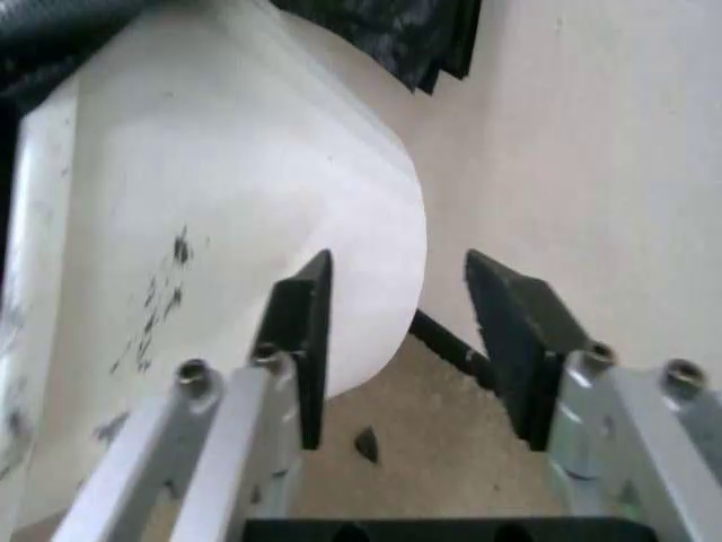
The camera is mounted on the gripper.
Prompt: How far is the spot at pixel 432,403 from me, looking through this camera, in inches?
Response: Maybe 24.4 inches.

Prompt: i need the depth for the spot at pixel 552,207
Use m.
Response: About 0.399 meters.

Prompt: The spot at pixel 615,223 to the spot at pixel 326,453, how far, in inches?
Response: About 17.9 inches apart.

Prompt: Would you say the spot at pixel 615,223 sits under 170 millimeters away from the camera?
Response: no

